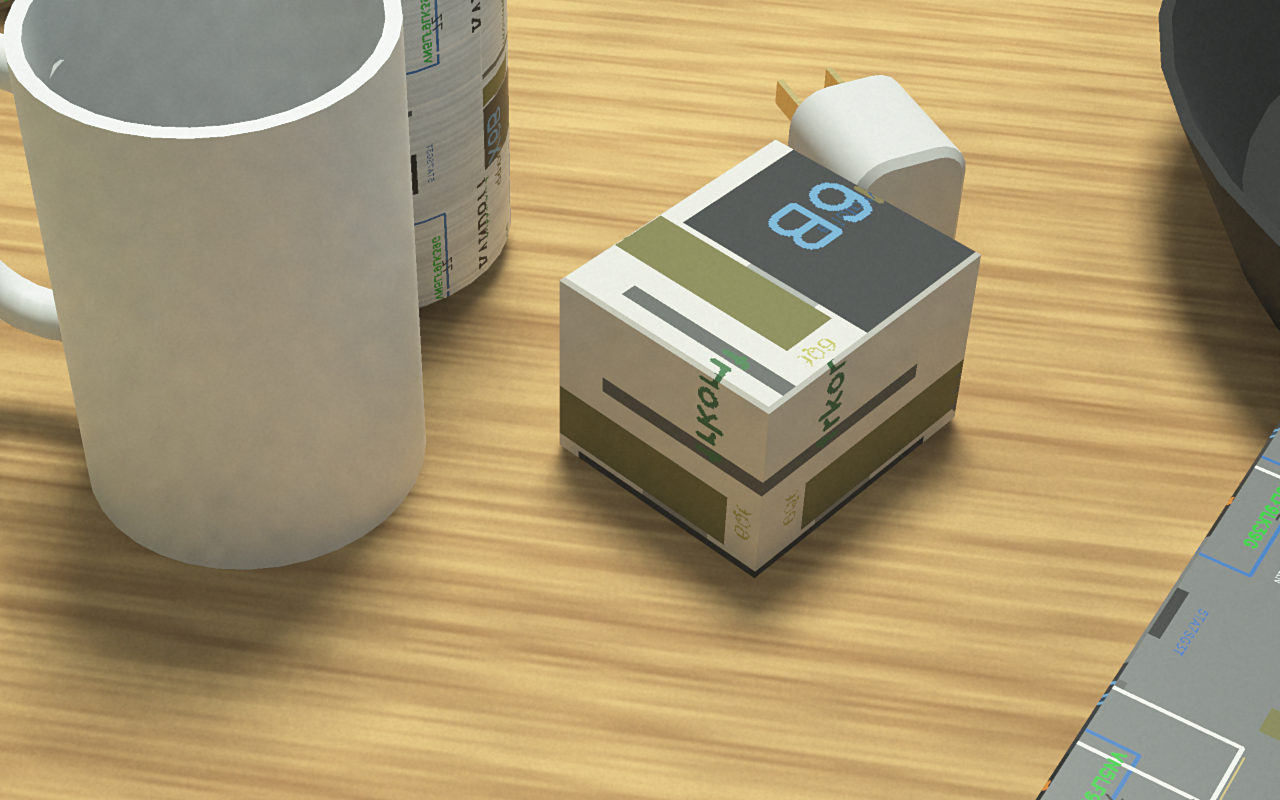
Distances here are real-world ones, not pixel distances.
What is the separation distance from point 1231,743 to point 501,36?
0.216 metres

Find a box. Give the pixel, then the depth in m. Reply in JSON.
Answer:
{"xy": [763, 352], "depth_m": 0.427}

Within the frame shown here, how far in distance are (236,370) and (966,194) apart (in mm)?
202

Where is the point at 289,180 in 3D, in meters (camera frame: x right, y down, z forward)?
(-0.059, -0.037, 0.386)

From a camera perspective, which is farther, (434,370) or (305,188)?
(434,370)

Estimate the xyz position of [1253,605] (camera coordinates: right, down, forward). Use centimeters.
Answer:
(9.9, 3.3, 36.6)

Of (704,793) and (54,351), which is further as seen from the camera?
(54,351)

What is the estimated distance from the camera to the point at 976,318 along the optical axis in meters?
0.506

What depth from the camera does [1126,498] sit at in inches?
18.34

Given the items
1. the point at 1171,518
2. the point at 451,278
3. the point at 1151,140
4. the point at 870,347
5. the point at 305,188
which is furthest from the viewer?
the point at 1151,140

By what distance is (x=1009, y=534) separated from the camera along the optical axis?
458 millimetres

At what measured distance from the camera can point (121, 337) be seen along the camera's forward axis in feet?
1.342

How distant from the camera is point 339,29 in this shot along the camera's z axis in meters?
0.429

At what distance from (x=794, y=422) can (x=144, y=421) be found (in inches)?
4.75

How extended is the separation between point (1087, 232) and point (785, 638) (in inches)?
5.79

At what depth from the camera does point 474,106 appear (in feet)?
1.548

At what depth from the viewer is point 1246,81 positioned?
551 mm

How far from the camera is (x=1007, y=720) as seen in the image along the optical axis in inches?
16.64
